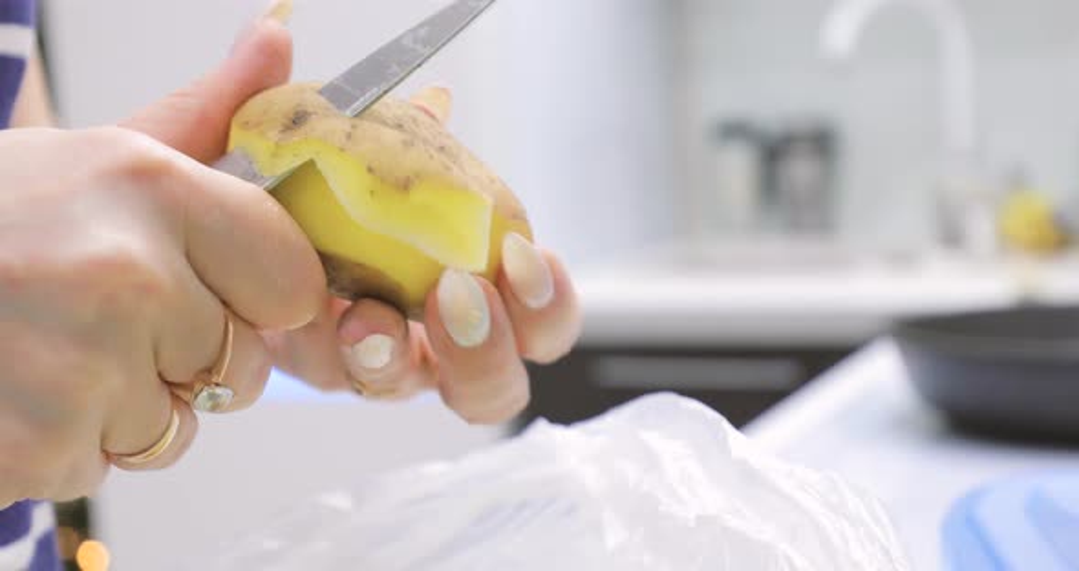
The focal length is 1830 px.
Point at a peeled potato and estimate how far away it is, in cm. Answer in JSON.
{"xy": [379, 191], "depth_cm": 47.1}
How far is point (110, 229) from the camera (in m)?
0.420
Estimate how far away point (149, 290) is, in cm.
42.4
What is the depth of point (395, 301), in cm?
50.5
